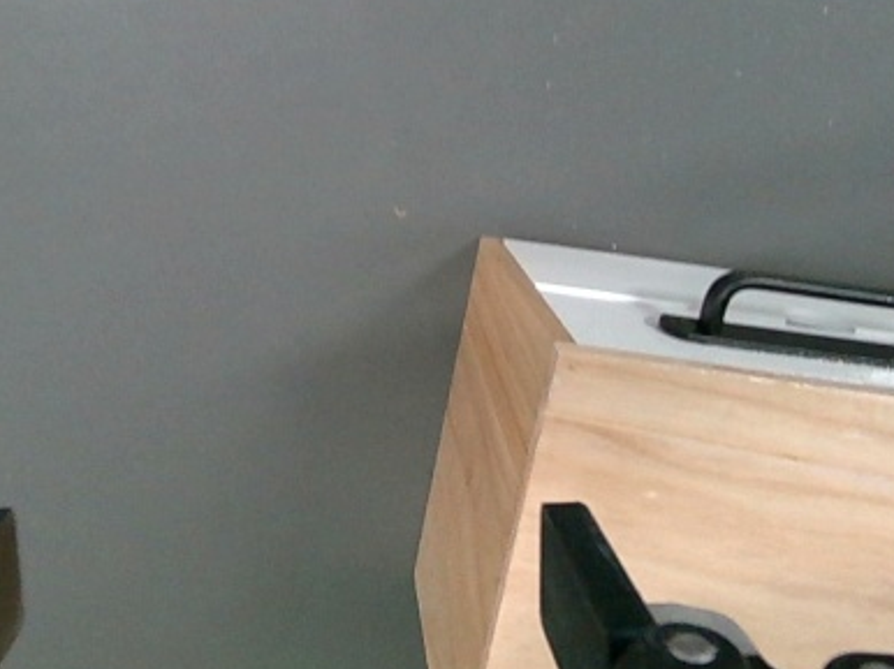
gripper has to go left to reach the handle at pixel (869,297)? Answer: No
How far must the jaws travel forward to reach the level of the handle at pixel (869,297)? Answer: Approx. 28.6 cm
